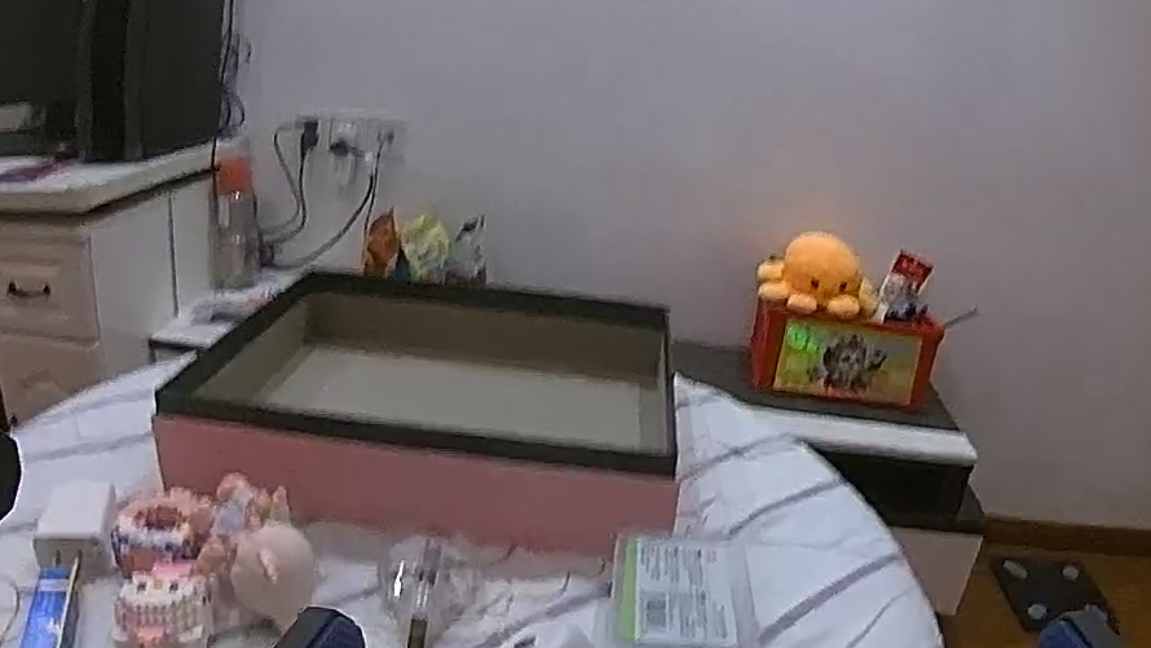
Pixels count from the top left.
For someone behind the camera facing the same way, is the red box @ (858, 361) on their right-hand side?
yes

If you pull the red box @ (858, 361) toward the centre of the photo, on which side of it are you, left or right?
left

